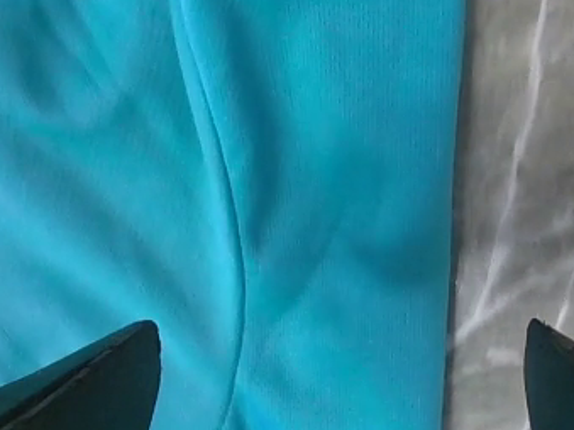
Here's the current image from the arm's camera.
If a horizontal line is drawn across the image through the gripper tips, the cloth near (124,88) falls above it.
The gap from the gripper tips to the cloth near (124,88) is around 8 centimeters.
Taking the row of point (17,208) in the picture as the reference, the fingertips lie below it.
